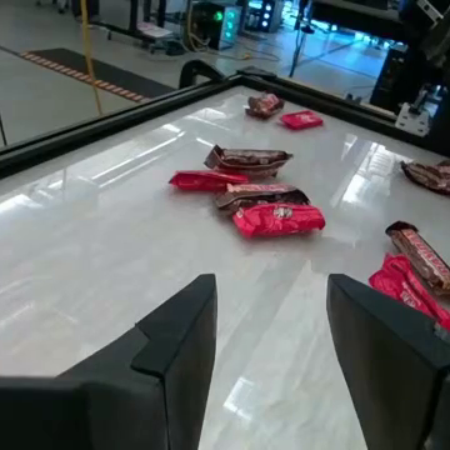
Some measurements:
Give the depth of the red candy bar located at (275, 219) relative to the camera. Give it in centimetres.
From where the picture was taken, the red candy bar located at (275, 219) is about 35.0 cm away.
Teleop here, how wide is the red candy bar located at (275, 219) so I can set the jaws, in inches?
The width across the red candy bar located at (275, 219) works out to 1.1 in.
